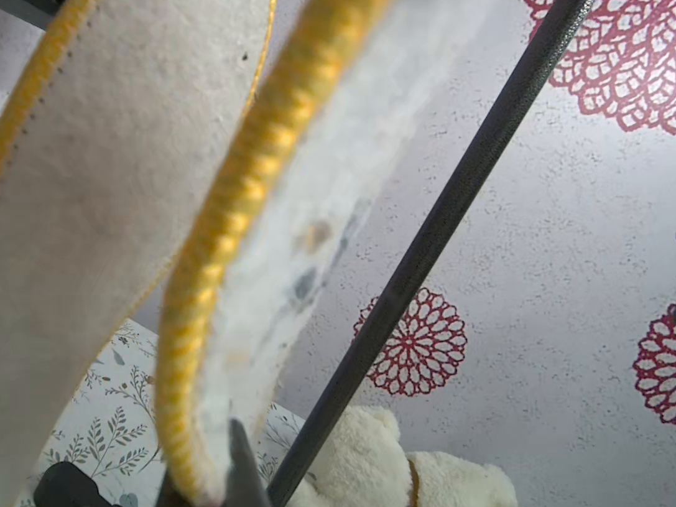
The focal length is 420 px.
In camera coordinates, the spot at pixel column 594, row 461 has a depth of 81.6 cm.
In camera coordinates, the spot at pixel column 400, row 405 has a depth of 76.7 cm.
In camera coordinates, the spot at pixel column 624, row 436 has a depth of 80.9 cm.
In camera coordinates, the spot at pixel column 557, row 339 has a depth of 76.5 cm.
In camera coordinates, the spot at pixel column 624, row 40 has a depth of 67.3 cm.
